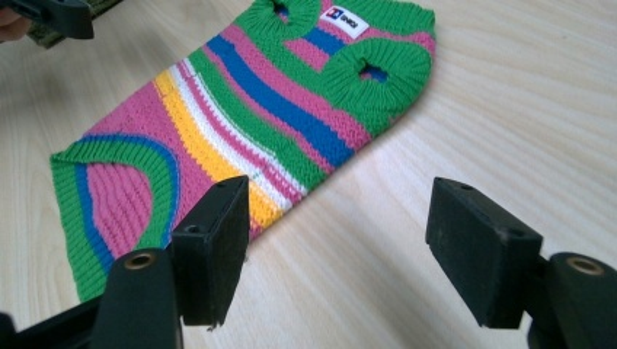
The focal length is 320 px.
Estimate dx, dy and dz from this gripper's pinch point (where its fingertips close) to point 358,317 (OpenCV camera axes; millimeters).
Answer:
(14, 58, 29)

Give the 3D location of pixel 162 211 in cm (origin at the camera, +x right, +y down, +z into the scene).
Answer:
(-8.7, 2.2, 18.8)

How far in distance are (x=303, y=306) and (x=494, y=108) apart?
0.471ft

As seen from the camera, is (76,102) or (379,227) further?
(76,102)

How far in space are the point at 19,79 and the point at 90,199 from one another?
215mm

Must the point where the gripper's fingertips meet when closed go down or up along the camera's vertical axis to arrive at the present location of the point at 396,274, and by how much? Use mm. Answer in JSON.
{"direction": "down", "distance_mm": 39}

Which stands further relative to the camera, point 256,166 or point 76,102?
point 76,102

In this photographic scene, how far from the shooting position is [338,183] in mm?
174

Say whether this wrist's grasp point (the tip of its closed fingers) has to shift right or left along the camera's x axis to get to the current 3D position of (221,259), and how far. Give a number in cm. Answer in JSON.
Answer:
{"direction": "left", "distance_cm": 2.9}

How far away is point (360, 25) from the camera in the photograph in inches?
8.41

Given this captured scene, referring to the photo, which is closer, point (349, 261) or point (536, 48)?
point (349, 261)

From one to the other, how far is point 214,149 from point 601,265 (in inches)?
7.26

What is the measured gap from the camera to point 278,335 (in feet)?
0.481

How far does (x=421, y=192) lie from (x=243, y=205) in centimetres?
10.2

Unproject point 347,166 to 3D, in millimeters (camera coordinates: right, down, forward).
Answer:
(22, -4, 178)

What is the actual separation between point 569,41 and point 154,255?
9.03 inches

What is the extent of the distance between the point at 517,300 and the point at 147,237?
178 millimetres

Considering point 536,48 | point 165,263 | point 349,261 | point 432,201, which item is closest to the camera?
point 165,263

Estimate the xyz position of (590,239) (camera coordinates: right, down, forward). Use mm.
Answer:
(118, 27, 132)

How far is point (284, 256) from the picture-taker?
16.3cm

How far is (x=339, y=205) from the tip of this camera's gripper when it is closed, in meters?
0.057

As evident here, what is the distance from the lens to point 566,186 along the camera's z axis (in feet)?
0.469

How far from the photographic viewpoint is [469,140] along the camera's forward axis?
6.52 inches

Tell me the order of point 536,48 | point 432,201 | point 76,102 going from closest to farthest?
point 432,201 → point 536,48 → point 76,102

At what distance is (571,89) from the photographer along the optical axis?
0.537 ft

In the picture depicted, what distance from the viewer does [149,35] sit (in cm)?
29.6

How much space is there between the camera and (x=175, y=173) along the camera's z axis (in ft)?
0.652
